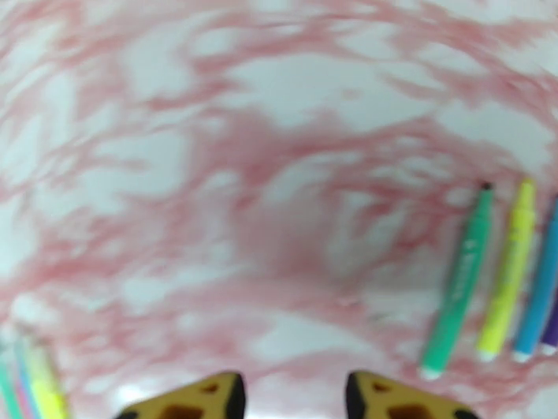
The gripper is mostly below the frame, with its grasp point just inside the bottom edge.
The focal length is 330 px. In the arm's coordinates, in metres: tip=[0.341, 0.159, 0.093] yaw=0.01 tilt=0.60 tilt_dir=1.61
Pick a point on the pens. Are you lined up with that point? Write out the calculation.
Pens: at (504, 276)
Spot straight below the gripper: (306, 335)
Gap right in the image ≈ 0.124 m
Gap up in the image ≈ 0.027 m
Image right, in the arm's axes = (cos(yaw), sin(yaw)) = (cos(0.01), sin(0.01)) = (1.000, 0.010)
Image up, in the arm's axes = (-sin(yaw), cos(yaw)) = (-0.010, 1.000)
Move = gap right · image right + gap up · image up = 0.124 · (1.000, 0.010) + 0.027 · (-0.010, 1.000) = (0.124, 0.028) m
New position = tip + move = (0.341, 0.159) + (0.124, 0.028) = (0.465, 0.187) m
Distance to move = √(0.124² + 0.028²) = 0.127 m
Lined up (within 0.02 m)? 0.127 ≥ 0.02, so no
